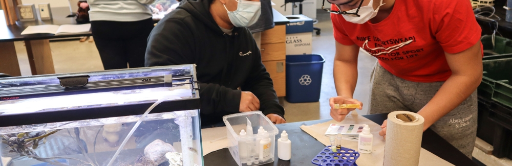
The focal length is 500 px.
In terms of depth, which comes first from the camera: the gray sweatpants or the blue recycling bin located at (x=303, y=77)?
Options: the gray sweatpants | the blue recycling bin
the gray sweatpants

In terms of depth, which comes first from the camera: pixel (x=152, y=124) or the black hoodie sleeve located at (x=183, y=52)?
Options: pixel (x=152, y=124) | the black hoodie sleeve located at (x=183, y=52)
pixel (x=152, y=124)

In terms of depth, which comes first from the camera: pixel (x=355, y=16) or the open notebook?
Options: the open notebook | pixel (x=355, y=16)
pixel (x=355, y=16)

